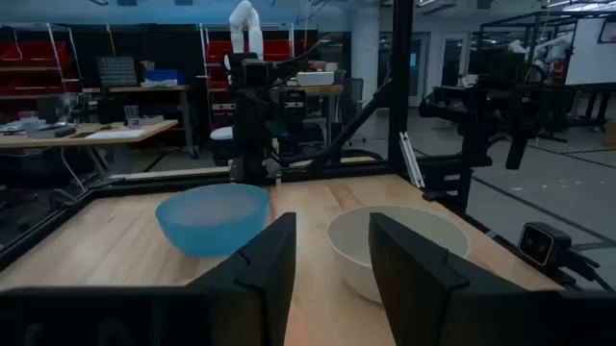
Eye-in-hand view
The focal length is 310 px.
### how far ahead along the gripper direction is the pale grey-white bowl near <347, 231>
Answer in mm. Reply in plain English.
The approach depth from the fingertips to the pale grey-white bowl near <347, 231> is about 297 millimetres.

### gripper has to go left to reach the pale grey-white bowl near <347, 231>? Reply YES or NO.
NO

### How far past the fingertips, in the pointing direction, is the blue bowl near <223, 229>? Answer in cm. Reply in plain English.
The forward offset of the blue bowl near <223, 229> from the gripper's fingertips along the gripper's pointing direction is 25.9 centimetres.

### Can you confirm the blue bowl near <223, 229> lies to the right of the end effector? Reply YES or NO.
NO

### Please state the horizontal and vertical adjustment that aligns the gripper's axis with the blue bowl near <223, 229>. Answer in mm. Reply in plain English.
In the gripper's frame, pointing the fingers straight at the blue bowl near <223, 229> calls for a shift of 123 millimetres left and 147 millimetres down.

